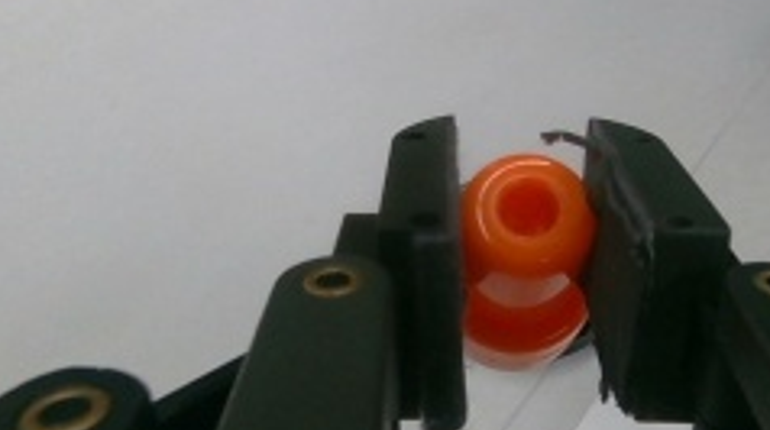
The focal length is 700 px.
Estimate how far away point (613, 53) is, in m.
0.320
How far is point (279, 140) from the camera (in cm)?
26.3
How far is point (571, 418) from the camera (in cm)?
20.7
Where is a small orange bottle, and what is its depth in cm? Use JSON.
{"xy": [525, 211], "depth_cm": 10.7}
